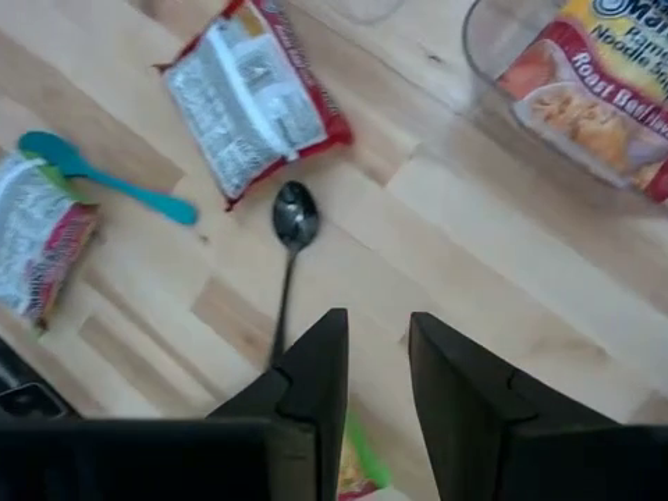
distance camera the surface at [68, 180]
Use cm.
The camera is 41.0 centimeters from the surface at [68, 180].
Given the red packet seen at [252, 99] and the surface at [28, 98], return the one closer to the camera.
That would be the red packet seen at [252, 99].
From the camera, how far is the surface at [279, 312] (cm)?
The camera is 36.8 centimeters from the surface at [279, 312].
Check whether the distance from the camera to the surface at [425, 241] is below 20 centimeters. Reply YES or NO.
NO.
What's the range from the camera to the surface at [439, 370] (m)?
Depth: 0.080 meters.
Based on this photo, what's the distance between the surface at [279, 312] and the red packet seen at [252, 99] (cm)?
Estimated: 16.5 centimeters.
